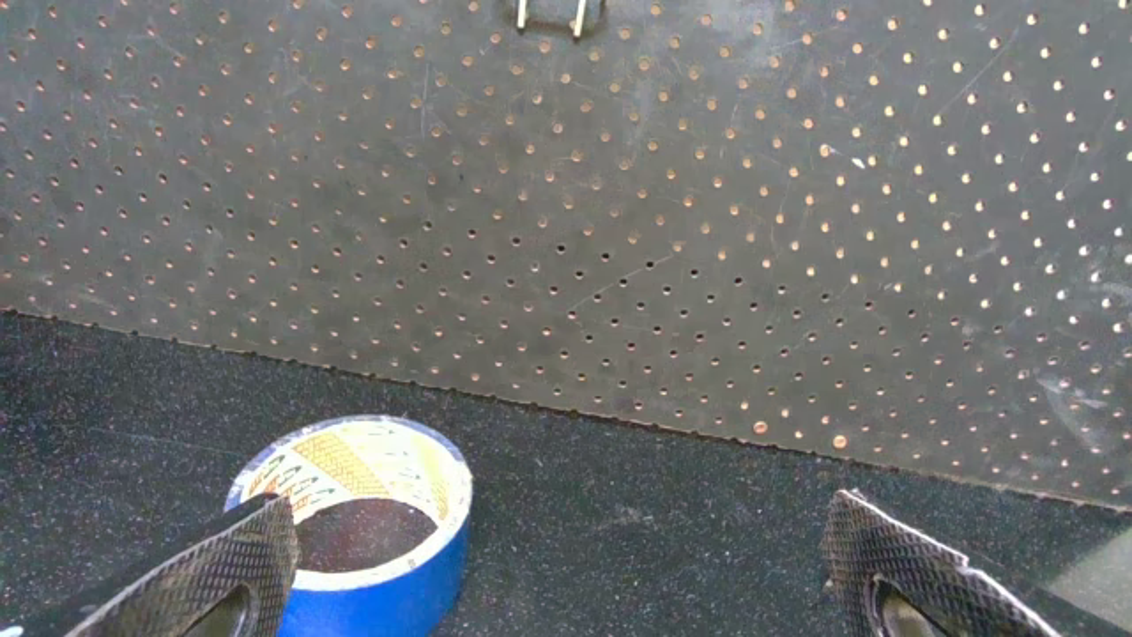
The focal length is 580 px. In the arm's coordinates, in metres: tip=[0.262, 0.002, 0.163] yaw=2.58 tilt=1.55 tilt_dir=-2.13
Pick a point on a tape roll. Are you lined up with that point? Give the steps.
Tape roll: at (354, 514)
Going straight down, the gripper lands: below the picture
Offset right in the picture ≈ -0.076 m
Offset up in the picture ≈ 0.115 m
Picture right, in the arm's axes = (cos(yaw), sin(yaw)) = (cos(2.58), sin(2.58)) = (-0.846, 0.533)
Picture up, in the arm's axes = (-sin(yaw), cos(yaw)) = (-0.533, -0.846)
Move = offset right × picture right + offset up × picture up = -0.076 × (-0.846, 0.533) + 0.115 × (-0.533, -0.846) = (0.003, -0.138) m
Goal = tip + move = (0.262, 0.002) + (0.003, -0.138) = (0.265, -0.136) m
Length of the move = √(0.003² + (-0.138)²) = 0.138 m
Lined up (within 0.02 m)? 0.138 ≥ 0.02, so no
